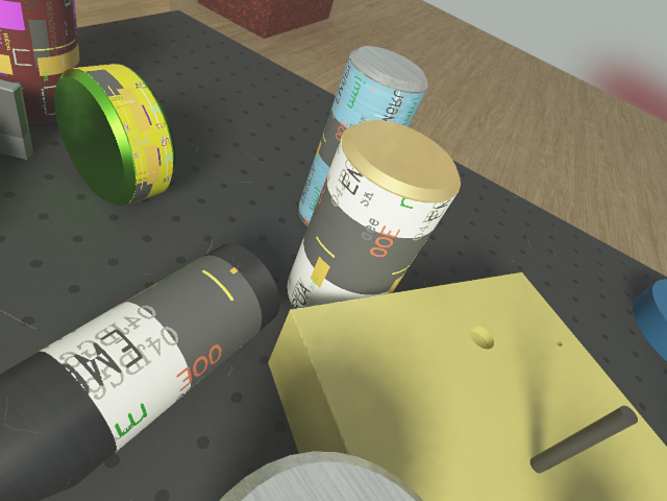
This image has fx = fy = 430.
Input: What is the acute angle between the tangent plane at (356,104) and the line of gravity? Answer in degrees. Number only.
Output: 0
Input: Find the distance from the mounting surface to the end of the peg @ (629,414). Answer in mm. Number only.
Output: 55
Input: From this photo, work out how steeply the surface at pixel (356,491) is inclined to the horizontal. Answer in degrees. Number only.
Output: 0
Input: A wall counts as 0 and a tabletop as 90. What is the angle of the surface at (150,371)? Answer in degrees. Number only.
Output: 51
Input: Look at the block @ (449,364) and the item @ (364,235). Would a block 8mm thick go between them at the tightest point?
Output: no
